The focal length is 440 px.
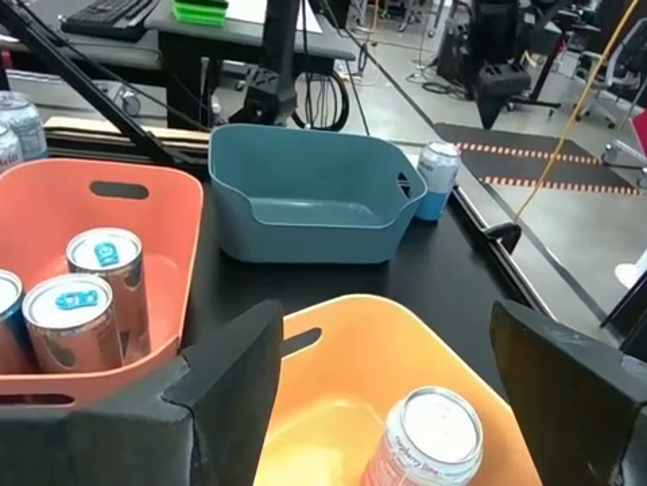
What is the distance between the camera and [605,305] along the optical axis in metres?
2.037

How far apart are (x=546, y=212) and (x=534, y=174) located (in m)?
0.554

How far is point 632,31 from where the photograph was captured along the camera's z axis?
13.334 ft

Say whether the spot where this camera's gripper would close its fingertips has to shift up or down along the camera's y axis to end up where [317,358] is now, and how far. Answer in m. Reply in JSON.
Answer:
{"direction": "down", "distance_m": 0.081}

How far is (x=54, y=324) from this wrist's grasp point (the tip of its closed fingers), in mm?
258

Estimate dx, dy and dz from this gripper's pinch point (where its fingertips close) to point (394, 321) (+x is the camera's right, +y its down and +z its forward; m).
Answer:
(0.046, 0.050, 0.270)

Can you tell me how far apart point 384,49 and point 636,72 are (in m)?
2.625

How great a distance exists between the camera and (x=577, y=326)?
6.153ft

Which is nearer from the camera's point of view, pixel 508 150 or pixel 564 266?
pixel 564 266

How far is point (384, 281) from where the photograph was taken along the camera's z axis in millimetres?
593

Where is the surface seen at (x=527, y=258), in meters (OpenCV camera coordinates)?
(1.076, 0.081, 2.251)

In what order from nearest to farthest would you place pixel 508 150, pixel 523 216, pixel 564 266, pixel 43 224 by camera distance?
pixel 43 224 < pixel 564 266 < pixel 523 216 < pixel 508 150

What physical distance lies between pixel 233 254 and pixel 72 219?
0.183 meters

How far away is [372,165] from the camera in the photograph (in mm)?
701

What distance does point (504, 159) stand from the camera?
3.299 meters

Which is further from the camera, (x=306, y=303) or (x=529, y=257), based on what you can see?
(x=529, y=257)

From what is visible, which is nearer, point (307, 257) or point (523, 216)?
point (307, 257)

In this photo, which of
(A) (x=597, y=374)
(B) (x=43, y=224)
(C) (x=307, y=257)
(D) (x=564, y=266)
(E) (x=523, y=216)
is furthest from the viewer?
(E) (x=523, y=216)

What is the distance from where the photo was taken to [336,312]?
0.369m

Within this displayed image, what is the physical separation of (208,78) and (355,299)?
83.5 cm

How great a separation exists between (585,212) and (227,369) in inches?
128.24

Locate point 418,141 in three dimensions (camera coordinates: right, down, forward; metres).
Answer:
(0.724, -0.772, 3.297)

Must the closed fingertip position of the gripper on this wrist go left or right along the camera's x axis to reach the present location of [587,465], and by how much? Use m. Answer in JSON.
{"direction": "right", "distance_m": 0.027}

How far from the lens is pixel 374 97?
12.839 feet

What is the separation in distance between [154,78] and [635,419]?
42.42 inches

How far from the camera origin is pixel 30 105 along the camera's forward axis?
560mm

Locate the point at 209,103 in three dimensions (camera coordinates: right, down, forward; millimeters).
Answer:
(-265, -326, 1037)
